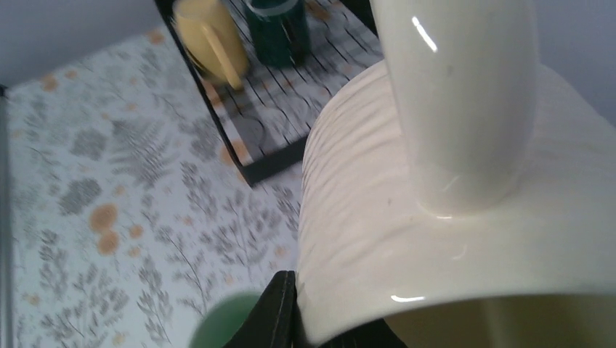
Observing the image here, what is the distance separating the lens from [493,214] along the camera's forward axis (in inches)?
2.42

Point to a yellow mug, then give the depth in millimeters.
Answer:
[206, 40], 402 millimeters

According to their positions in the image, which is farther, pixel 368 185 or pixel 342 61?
pixel 342 61

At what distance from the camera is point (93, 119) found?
1.655 ft

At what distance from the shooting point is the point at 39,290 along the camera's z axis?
0.383m

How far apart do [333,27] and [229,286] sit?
435mm

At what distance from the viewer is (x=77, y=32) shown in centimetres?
59.5

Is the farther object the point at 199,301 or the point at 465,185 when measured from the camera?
the point at 199,301

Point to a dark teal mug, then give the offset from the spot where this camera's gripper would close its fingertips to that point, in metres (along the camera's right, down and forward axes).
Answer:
[280,25], offset (-0.040, -0.233, 0.311)

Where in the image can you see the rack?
(280, 141)

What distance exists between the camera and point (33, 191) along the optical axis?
1.491 ft

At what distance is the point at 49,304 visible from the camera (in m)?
0.374

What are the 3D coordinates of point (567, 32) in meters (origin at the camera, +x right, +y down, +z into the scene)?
(0.280, -0.156, 0.335)

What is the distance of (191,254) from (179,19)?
0.984 feet

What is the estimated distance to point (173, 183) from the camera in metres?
0.431

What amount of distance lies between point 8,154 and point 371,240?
65.3 centimetres

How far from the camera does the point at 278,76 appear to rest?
496 mm

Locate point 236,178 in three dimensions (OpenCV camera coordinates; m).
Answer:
(-0.099, 0.003, 0.424)

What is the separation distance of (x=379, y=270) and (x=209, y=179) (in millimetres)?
395
